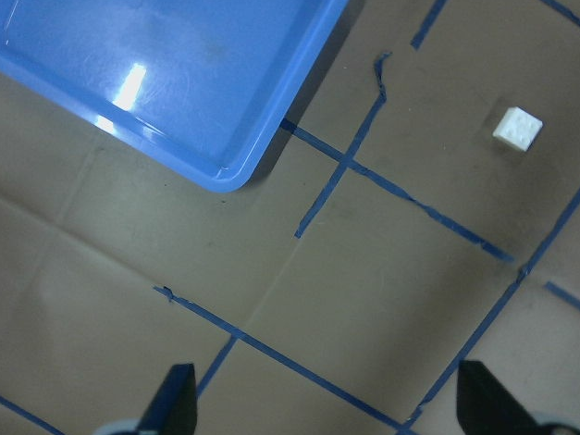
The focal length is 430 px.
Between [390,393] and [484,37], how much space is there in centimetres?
41.2

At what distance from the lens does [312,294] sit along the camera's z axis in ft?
1.64

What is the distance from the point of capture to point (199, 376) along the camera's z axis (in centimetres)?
52.5

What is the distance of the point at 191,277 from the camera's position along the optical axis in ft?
1.65

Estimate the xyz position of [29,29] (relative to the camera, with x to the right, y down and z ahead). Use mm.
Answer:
(-279, -202, 459)

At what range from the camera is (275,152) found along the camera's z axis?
470 millimetres

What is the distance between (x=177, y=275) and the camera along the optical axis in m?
0.50

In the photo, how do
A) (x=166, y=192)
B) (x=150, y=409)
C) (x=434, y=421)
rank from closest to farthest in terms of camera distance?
(x=150, y=409) < (x=166, y=192) < (x=434, y=421)

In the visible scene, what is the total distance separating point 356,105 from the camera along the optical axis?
0.46m

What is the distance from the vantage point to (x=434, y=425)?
522mm

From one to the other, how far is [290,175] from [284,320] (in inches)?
6.74

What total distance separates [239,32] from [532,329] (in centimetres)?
46.6

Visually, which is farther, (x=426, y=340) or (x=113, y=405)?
(x=113, y=405)

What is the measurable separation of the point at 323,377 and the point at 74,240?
1.099 ft

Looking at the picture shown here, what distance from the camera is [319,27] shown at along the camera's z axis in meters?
0.42

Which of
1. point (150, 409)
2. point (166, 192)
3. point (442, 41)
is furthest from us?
point (166, 192)

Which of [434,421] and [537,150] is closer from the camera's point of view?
[537,150]

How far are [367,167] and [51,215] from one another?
0.36m

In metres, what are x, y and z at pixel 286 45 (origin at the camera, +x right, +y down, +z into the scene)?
(-0.004, -0.179, 0.449)

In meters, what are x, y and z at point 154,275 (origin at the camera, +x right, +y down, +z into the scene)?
(-0.158, 0.068, 0.504)

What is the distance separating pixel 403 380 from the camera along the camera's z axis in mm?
513

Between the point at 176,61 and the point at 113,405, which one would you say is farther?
the point at 113,405

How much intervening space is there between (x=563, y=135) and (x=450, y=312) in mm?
227
